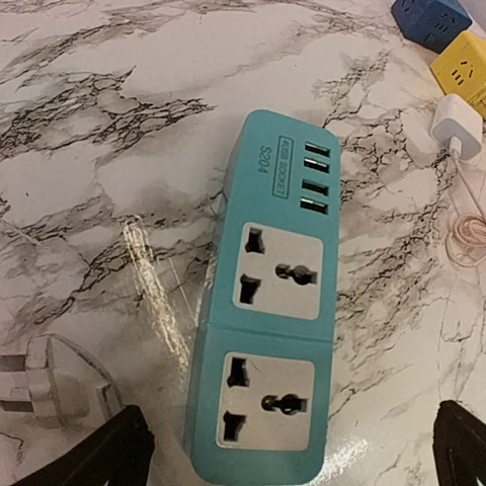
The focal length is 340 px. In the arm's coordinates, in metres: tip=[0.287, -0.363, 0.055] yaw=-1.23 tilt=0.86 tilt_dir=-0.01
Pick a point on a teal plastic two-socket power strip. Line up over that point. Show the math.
Teal plastic two-socket power strip: at (251, 434)
Going straight down, the gripper lands at: (271, 420)
Gap right in the image ≈ -0.007 m
Gap up in the image ≈ -0.005 m
Image right, in the arm's axes = (cos(yaw), sin(yaw)) = (cos(-1.23), sin(-1.23)) = (0.334, -0.942)
Image up, in the arm's axes = (-sin(yaw), cos(yaw)) = (0.942, 0.334)
Move = gap right × image right + gap up × image up = -0.007 × (0.334, -0.942) + (-0.005) × (0.942, 0.334) = (-0.007, 0.005) m
New position = tip + move = (0.287, -0.363) + (-0.007, 0.005) = (0.280, -0.358) m
Distance to move = √((-0.007)² + 0.005²) = 0.009 m
Lined up before the move (within 0.02 m)? 0.009 < 0.02, so yes
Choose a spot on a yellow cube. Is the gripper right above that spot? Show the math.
Yellow cube: at (471, 70)
Going straight down, the gripper lands at: (271, 420)
Gap right in the image ≈ 0.183 m
Gap up in the image ≈ 0.256 m
Image right, in the arm's axes = (cos(yaw), sin(yaw)) = (cos(-1.23), sin(-1.23)) = (0.334, -0.942)
Image up, in the arm's axes = (-sin(yaw), cos(yaw)) = (0.942, 0.334)
Move = gap right × image right + gap up × image up = 0.183 × (0.334, -0.942) + 0.256 × (0.942, 0.334) = (0.302, -0.087) m
New position = tip + move = (0.287, -0.363) + (0.302, -0.087) = (0.589, -0.450) m
Distance to move = √(0.302² + (-0.087)²) = 0.314 m
Lined up (within 0.02 m)? 0.314 ≥ 0.02, so no
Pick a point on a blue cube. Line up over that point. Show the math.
Blue cube: at (430, 22)
Going straight down, the gripper lands at: (271, 420)
Gap right in the image ≈ 0.167 m
Gap up in the image ≈ 0.333 m
Image right, in the arm's axes = (cos(yaw), sin(yaw)) = (cos(-1.23), sin(-1.23)) = (0.334, -0.942)
Image up, in the arm's axes = (-sin(yaw), cos(yaw)) = (0.942, 0.334)
Move = gap right × image right + gap up × image up = 0.167 × (0.334, -0.942) + 0.333 × (0.942, 0.334) = (0.369, -0.046) m
New position = tip + move = (0.287, -0.363) + (0.369, -0.046) = (0.656, -0.409) m
Distance to move = √(0.369² + (-0.046)²) = 0.372 m
Lined up before the move (within 0.02 m)? 0.372 ≥ 0.02, so no
